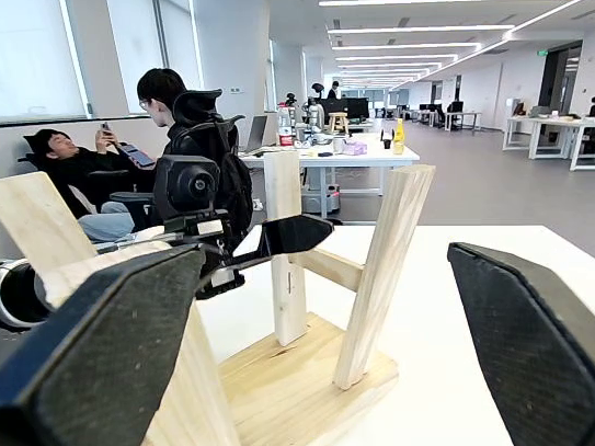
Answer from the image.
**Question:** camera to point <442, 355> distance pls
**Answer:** 14.8 in

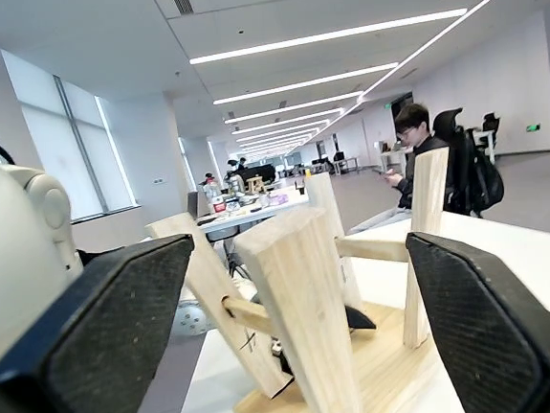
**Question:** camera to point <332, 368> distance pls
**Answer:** 7.8 in

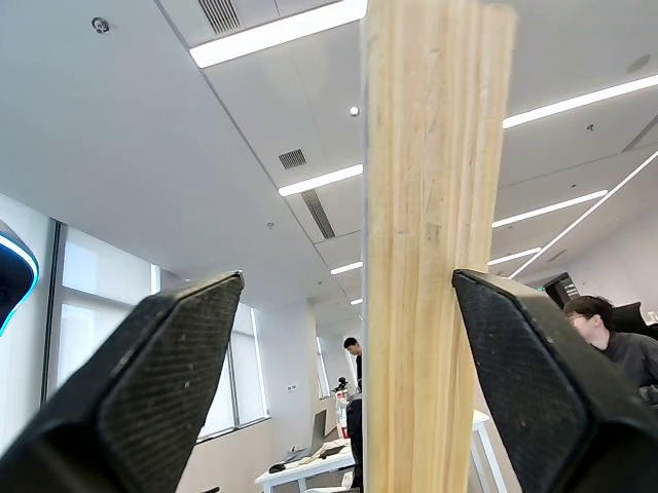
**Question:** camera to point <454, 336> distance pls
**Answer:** 4.3 in

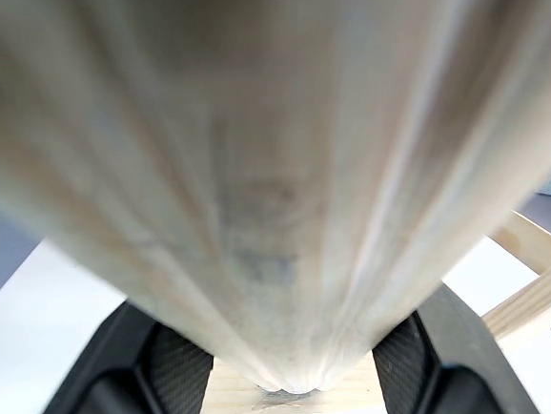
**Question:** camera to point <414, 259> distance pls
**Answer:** 2.4 in

